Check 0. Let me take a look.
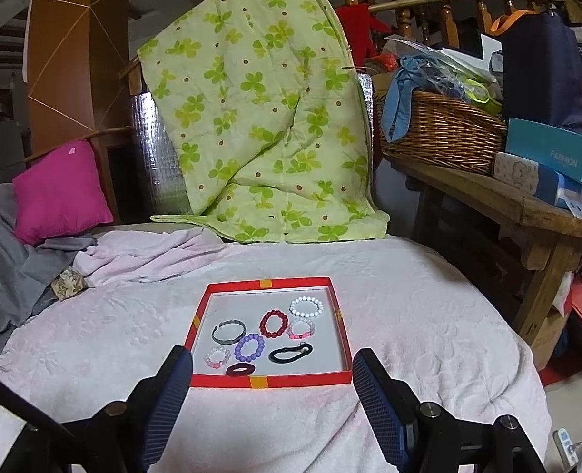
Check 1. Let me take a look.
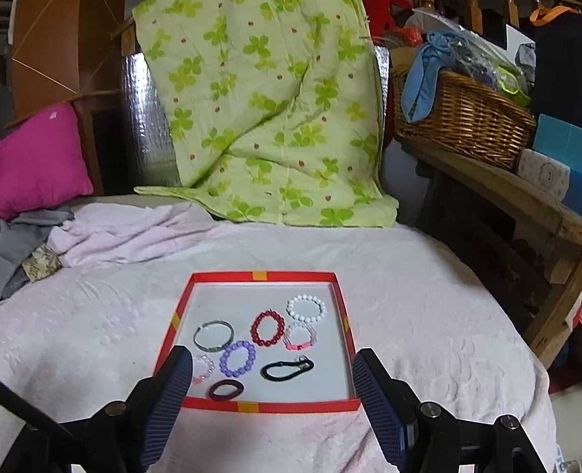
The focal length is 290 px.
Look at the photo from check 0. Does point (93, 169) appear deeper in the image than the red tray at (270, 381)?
Yes.
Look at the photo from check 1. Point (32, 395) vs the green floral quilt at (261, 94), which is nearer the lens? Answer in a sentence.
That would be point (32, 395).
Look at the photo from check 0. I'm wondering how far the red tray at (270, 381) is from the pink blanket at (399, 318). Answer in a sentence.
My estimate is 293 millimeters.
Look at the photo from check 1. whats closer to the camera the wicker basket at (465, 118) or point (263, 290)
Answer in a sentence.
It looks like point (263, 290) is nearer.
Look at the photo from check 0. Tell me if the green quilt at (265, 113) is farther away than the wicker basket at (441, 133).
Yes.
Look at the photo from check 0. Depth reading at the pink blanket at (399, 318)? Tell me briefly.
Close to 535 millimeters.
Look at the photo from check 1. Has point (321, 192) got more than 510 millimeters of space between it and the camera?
Yes.
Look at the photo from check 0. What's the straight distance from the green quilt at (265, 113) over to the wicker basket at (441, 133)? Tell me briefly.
About 624 millimeters.
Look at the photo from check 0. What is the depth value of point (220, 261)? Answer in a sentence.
Its depth is about 806 millimeters.
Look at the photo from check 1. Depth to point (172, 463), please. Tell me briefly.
235 millimeters.
